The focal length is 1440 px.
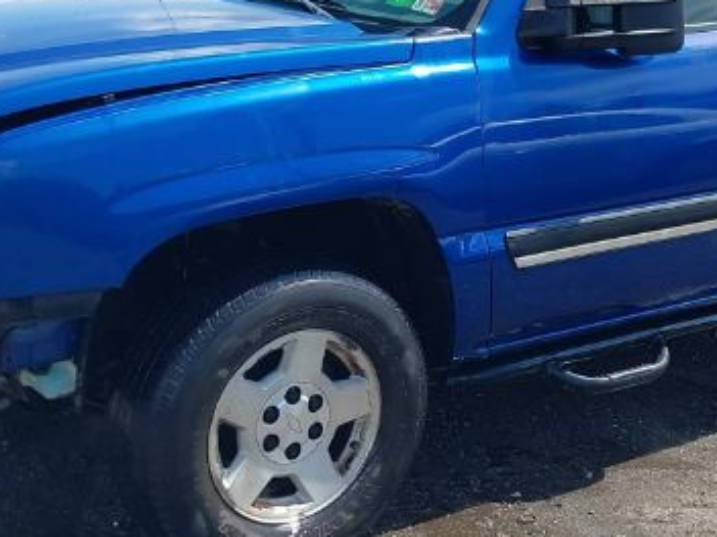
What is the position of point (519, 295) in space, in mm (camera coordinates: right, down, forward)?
(458, 75, 4059)

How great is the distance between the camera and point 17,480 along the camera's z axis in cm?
446

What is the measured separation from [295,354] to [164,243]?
474mm

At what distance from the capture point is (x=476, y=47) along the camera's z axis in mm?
3863

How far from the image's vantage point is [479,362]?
13.8ft

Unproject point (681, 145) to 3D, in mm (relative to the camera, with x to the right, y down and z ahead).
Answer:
(963, -365, 4212)

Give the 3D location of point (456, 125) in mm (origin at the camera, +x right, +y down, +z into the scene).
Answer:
(261, -380, 3802)

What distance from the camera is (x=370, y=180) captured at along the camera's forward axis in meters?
3.69

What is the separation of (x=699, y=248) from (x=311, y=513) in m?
1.46

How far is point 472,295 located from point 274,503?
2.53 ft

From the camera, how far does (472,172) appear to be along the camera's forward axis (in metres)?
3.85

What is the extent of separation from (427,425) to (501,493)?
0.57 meters

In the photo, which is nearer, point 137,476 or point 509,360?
point 137,476

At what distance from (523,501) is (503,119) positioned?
1.22 m

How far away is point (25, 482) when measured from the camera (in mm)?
4445

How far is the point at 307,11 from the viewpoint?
4.14 m

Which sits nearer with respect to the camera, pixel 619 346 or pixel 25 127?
pixel 25 127

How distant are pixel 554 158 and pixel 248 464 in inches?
46.4

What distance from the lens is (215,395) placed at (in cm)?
358

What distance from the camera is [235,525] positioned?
3.70 m
